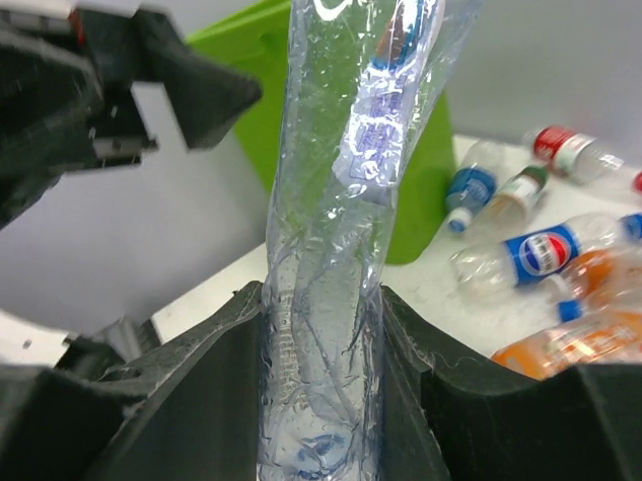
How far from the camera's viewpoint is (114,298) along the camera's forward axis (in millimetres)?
780

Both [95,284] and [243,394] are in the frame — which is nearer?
[243,394]

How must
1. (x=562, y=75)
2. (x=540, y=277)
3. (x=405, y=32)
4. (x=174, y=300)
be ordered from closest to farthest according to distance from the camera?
(x=405, y=32) → (x=540, y=277) → (x=562, y=75) → (x=174, y=300)

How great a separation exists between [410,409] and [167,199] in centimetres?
75.5

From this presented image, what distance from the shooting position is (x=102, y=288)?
765 millimetres

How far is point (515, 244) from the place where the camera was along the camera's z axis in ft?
1.691

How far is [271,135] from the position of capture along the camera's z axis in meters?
0.600

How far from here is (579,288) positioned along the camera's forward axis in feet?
1.495

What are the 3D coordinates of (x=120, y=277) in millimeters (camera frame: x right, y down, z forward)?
(-352, 66, 774)

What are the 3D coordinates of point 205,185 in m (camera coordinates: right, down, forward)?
(-0.208, -0.099, 0.797)

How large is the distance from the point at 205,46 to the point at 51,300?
495 mm

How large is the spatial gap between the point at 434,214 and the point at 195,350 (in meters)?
0.620

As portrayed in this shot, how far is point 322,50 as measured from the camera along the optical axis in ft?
0.333

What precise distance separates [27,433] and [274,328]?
78 mm

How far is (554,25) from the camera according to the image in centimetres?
62.8

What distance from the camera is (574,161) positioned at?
24.69 inches

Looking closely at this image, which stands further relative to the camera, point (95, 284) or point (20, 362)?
point (95, 284)

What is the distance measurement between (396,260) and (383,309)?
1.780 ft

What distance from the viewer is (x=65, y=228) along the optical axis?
27.71 inches

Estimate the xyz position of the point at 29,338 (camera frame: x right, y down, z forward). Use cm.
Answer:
(-31.2, 10.6, 47.3)

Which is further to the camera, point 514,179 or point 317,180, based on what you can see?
point 514,179

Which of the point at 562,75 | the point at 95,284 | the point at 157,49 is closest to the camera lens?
the point at 157,49

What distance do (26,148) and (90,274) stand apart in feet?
2.017
